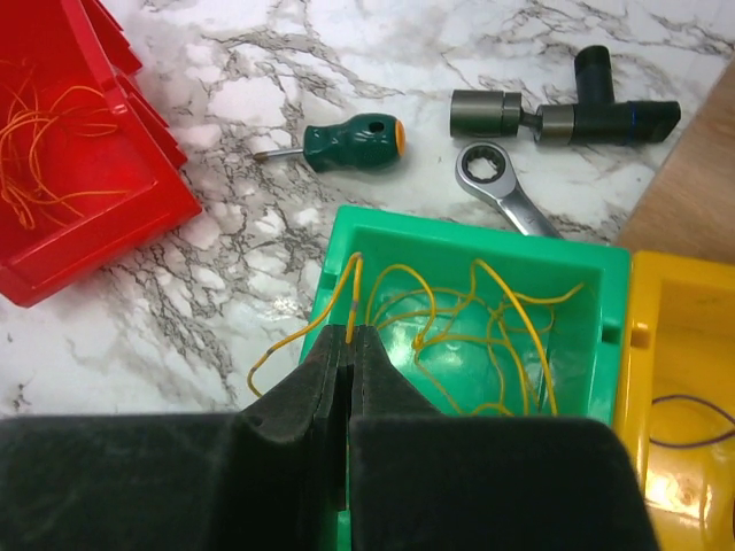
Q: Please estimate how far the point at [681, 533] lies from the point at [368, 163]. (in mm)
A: Approximately 246 millimeters.
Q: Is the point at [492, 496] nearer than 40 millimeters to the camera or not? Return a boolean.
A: true
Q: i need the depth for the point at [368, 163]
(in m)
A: Depth: 0.27 meters.
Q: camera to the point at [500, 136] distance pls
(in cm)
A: Roughly 27 centimeters.
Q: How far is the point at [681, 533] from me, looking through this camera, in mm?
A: It's roughly 210 millimeters from the lens.
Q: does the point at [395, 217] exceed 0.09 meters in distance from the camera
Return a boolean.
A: true
